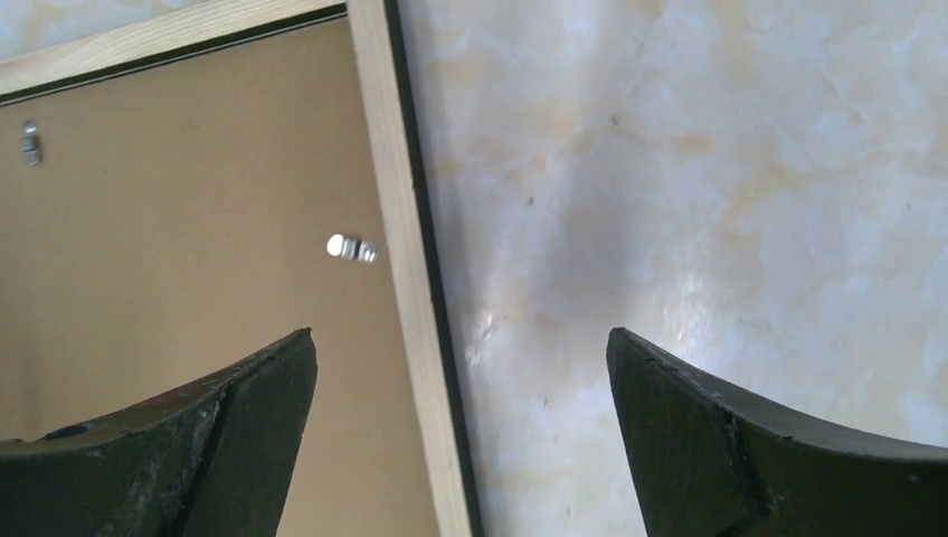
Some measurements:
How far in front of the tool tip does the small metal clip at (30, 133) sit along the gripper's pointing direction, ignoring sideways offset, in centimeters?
About 13.7 cm, forward only.

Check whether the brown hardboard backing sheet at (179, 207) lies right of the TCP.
No.

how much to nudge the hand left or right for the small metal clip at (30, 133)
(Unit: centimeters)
22.8 cm to the left or so.

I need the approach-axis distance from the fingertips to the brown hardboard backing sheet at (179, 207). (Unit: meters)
0.099 m along the approach axis.

